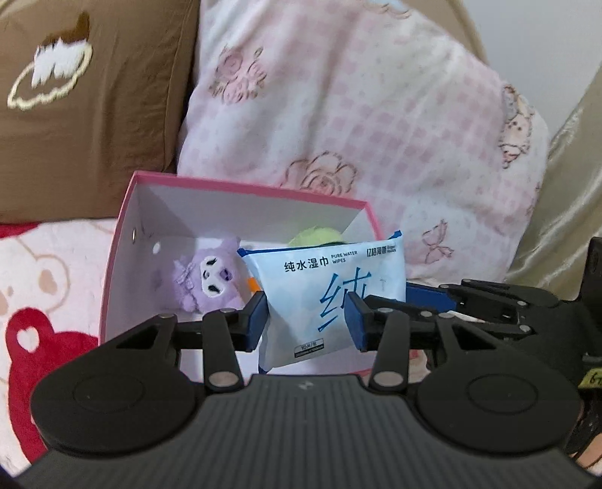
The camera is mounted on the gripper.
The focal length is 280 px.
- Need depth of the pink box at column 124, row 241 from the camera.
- 9 inches
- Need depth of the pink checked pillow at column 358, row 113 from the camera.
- 12 inches
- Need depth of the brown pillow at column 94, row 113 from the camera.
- 9 inches
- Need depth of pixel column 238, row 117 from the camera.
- 11 inches
